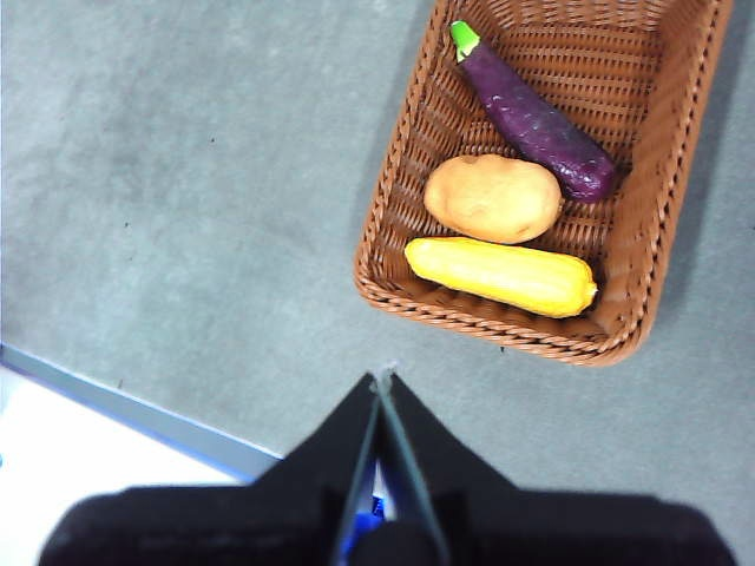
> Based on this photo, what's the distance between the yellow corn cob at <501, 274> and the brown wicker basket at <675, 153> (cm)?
12.5 cm
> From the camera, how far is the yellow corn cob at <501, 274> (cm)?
Close to 35.2 cm.
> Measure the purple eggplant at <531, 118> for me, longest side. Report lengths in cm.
Approximately 15.1 cm.
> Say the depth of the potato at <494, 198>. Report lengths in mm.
Somewhere near 344 mm.
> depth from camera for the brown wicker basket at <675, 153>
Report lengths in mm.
Somewhere near 323 mm.
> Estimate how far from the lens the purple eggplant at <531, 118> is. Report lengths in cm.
Estimated at 36.7 cm.
